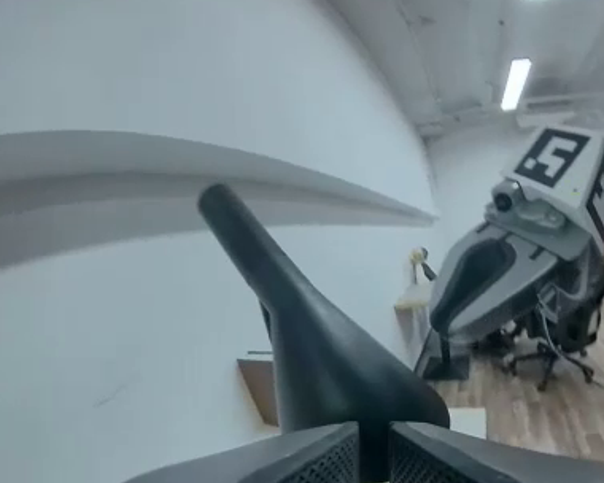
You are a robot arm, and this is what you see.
<question>Give me the direct distance from pixel column 261, row 205 to pixel column 571, row 410. Answer in cm. Round it. Answer in a sentence.</question>
<answer>In the real scene, pixel column 261, row 205 and pixel column 571, row 410 are separated by 197 cm, point to point.</answer>
<question>depth of pixel column 194, row 234
Answer in cm. Round it. Answer in a sentence.</question>
<answer>Measured from the camera, pixel column 194, row 234 is 64 cm away.</answer>
<question>Depth order question: does pixel column 402, row 202 come after pixel column 261, row 205 going away from the camera?</question>
<answer>Yes.</answer>
<question>What's the depth of pixel column 571, row 410 in this frame, in cm? Round it. Answer in a sentence.</question>
<answer>Measured from the camera, pixel column 571, row 410 is 58 cm away.</answer>
<question>Looking at this photo, what's the depth of pixel column 576, row 358, in cm? Round it. Answer in a sentence.</question>
<answer>The z-distance from the camera to pixel column 576, row 358 is 89 cm.</answer>
<question>Pixel column 205, row 331 — depth, in cm? Round it. Answer in a sentence.</question>
<answer>Along the camera's viewing axis, pixel column 205, row 331 is 58 cm out.</answer>
<question>Tell me how far into the scene pixel column 175, row 385 sits, measured from the camera. Answer in cm. Round it. Answer in a sentence.</question>
<answer>The depth of pixel column 175, row 385 is 48 cm.</answer>
